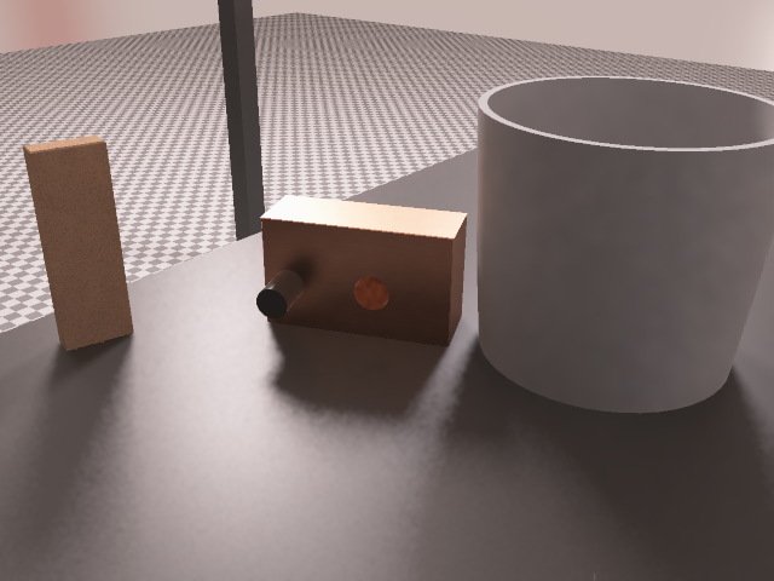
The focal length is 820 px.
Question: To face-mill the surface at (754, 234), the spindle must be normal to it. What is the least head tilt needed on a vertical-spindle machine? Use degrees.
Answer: 87

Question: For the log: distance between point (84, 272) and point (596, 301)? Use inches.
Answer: 10.4

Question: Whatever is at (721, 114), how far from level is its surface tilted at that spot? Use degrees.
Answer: 89

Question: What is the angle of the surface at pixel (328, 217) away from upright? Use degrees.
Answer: 90

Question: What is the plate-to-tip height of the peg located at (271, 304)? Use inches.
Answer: 1.0

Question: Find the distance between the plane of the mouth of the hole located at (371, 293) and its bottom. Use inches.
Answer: 1.3

